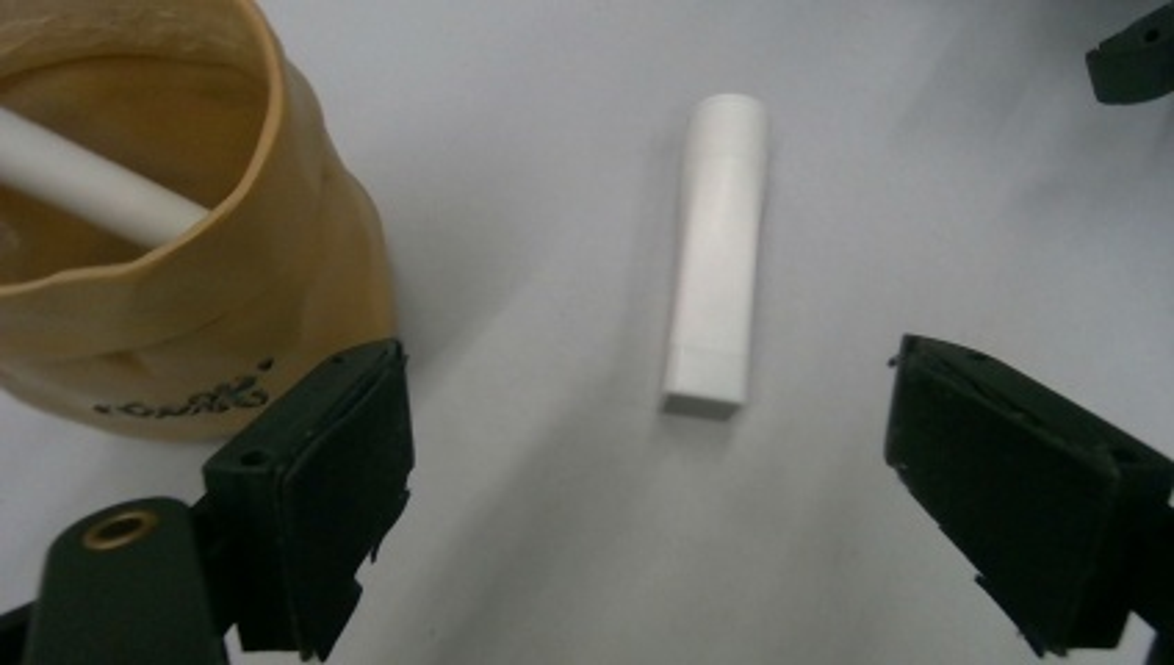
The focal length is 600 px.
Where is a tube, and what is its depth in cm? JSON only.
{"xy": [718, 250], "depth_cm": 15.2}
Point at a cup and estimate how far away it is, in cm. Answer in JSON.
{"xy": [178, 278], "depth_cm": 9.2}
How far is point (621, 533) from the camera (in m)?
0.15
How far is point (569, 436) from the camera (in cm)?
15.5
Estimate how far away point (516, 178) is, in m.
0.19
